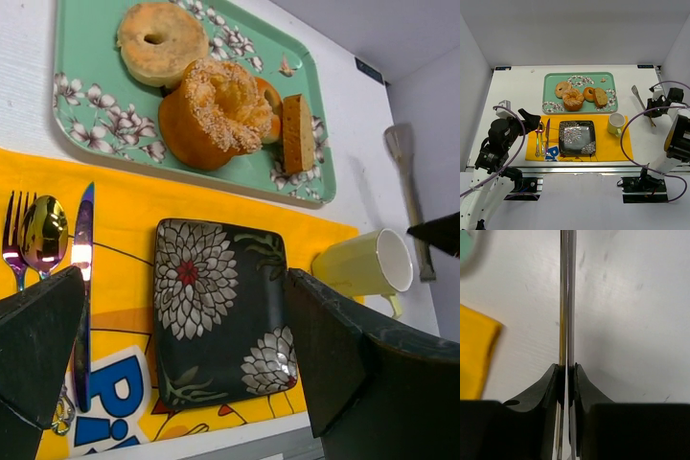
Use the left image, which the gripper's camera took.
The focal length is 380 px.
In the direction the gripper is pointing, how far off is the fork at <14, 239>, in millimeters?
About 120mm.
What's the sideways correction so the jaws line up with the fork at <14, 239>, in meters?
Around 0.154m left.
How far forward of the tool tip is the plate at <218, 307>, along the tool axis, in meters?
Around 0.127m to go.
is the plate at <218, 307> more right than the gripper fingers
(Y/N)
Y
